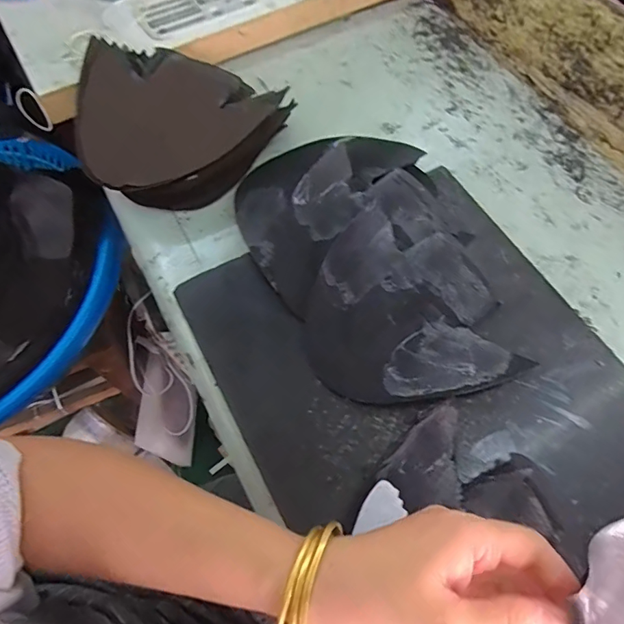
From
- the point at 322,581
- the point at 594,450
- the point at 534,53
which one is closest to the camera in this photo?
the point at 322,581

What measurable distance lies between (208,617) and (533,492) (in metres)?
0.282

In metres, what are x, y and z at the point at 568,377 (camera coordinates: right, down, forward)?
(0.210, 0.053, 0.375)

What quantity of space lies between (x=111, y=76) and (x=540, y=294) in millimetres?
472

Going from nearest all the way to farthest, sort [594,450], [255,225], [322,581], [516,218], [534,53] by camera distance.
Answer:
[322,581], [594,450], [255,225], [516,218], [534,53]

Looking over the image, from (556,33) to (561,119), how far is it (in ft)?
0.302

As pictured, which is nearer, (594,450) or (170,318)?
(594,450)

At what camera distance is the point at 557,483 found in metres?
0.335

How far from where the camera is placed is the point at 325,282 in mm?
397

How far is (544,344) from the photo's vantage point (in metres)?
0.388

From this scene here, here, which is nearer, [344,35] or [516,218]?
[516,218]

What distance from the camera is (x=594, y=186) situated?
50.4cm

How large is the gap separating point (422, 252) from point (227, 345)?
19.0cm

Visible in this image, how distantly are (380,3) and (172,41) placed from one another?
0.977ft

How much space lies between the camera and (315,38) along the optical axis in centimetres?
60.6

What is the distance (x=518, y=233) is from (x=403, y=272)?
0.503 ft

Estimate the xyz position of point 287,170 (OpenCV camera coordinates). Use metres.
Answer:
(-0.027, -0.152, 0.500)

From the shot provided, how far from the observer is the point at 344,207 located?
43.4cm

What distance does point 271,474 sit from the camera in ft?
1.113

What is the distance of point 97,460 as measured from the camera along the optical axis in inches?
10.36

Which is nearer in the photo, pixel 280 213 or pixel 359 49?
pixel 280 213

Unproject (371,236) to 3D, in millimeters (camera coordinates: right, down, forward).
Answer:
(53, -67, 414)

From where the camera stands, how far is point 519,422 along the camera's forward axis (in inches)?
14.13
